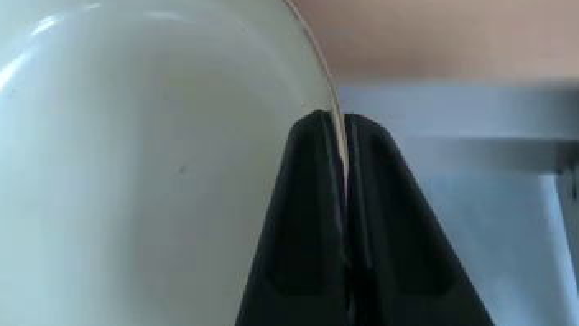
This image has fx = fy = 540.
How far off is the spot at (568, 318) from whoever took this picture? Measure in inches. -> 33.5 inches
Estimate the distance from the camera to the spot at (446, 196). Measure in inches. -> 36.5 inches
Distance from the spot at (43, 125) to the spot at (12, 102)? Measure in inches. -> 0.4 inches
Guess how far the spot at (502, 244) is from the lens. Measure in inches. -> 35.1 inches
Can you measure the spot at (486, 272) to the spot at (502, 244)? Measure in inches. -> 2.1 inches
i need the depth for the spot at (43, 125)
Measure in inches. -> 6.3 inches
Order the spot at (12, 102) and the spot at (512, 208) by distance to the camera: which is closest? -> the spot at (12, 102)
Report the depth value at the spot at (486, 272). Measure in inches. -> 35.2 inches
